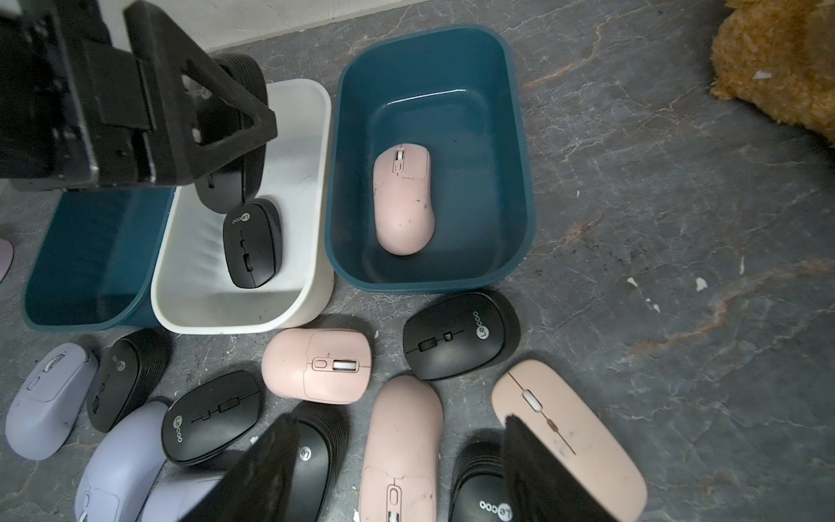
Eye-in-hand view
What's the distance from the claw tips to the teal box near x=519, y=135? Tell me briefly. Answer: About 219 mm.
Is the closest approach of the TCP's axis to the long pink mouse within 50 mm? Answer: No
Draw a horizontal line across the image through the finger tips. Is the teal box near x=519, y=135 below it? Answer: No.
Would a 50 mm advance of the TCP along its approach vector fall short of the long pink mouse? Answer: Yes
